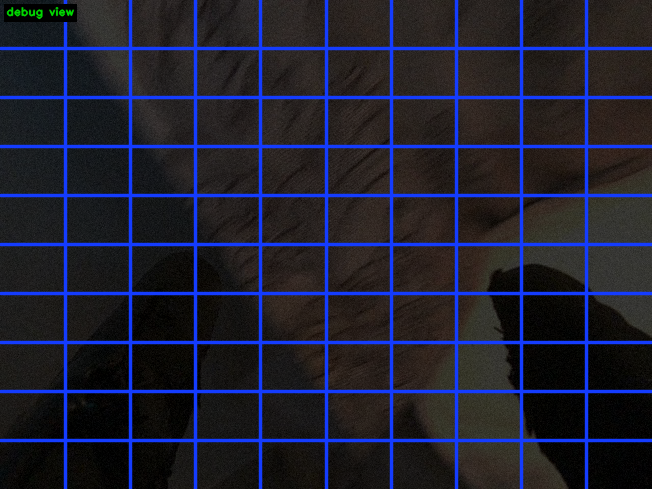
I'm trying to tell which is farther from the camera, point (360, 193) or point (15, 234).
point (15, 234)
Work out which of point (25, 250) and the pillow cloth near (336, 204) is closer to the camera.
the pillow cloth near (336, 204)
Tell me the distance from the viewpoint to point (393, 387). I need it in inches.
approximately 7.8 inches
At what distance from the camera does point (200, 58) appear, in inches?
approximately 5.5 inches
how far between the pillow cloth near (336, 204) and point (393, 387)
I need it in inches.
approximately 3.8 inches
